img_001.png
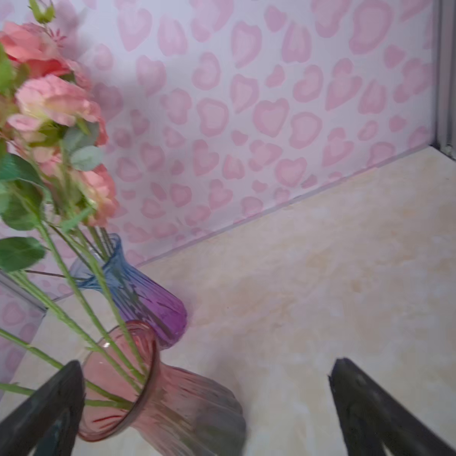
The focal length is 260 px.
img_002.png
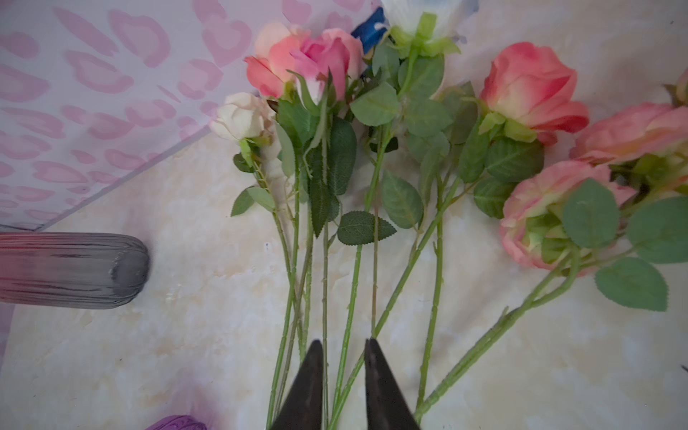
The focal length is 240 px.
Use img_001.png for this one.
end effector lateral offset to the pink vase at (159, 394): left: 4.1 centimeters
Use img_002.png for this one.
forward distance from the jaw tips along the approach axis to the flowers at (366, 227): 11.7 centimeters
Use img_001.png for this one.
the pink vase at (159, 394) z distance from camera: 23.5 centimeters
